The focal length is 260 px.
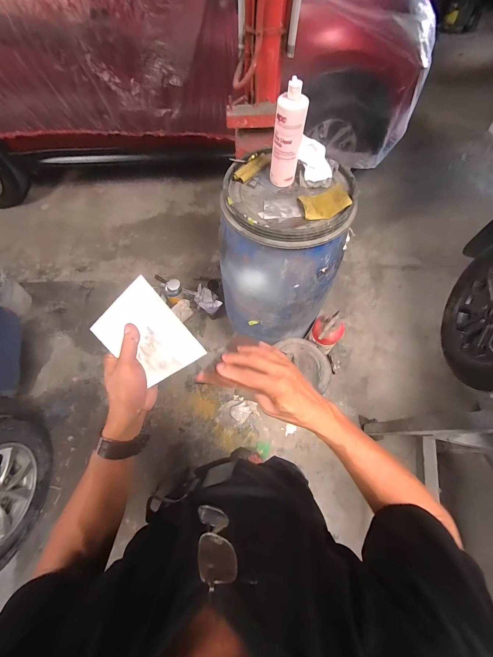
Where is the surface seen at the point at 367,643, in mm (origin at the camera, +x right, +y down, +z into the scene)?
(81, 210, 175)

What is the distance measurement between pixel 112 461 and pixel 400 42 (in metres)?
2.241

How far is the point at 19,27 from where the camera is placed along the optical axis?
4.168 ft

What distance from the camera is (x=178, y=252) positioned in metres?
2.097

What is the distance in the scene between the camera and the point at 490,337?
121.1 cm

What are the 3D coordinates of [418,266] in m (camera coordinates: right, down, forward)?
(1.220, -0.437, 1.863)

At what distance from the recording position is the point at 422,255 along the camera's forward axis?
184.4 centimetres

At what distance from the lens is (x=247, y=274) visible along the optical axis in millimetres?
886

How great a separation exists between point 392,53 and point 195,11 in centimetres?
105.1

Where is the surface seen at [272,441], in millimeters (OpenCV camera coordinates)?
(143, 613, 1422)

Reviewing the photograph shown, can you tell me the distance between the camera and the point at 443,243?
1.739 m

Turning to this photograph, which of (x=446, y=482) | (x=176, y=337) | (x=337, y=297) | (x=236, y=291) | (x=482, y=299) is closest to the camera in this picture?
(x=176, y=337)

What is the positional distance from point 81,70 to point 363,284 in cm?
204.4

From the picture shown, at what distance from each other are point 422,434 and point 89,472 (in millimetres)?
1095

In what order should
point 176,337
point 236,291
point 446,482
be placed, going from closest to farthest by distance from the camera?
point 176,337 → point 236,291 → point 446,482

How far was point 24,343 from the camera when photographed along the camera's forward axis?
169.6 cm

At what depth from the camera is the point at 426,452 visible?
98.1cm

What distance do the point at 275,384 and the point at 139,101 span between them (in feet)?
6.500

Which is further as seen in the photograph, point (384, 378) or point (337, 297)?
point (337, 297)

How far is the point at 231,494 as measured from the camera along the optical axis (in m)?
0.375

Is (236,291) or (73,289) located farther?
(73,289)

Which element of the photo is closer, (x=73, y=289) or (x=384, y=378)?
(x=384, y=378)

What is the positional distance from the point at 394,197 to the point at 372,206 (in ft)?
0.558
